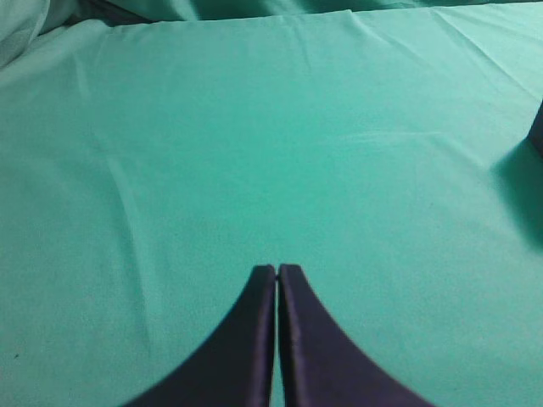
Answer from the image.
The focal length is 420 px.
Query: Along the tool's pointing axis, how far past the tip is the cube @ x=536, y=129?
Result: About 265 millimeters.
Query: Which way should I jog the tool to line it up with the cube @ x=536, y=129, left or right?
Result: That's right.
